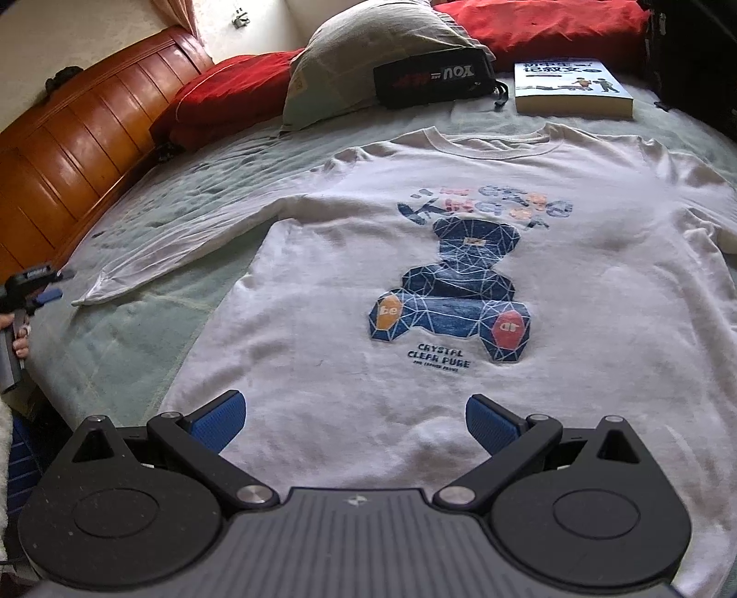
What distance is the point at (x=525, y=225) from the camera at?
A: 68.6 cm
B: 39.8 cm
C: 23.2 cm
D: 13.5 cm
C
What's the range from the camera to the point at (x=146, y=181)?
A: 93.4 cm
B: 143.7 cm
A
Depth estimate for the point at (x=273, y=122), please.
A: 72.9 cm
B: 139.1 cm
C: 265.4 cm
A
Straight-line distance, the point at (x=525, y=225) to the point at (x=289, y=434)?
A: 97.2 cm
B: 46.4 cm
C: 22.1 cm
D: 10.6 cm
C
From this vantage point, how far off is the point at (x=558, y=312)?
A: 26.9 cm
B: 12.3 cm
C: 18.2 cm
C
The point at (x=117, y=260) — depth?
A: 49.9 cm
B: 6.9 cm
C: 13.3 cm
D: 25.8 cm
A
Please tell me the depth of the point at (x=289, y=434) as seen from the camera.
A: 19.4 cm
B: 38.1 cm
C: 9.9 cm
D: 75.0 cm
A
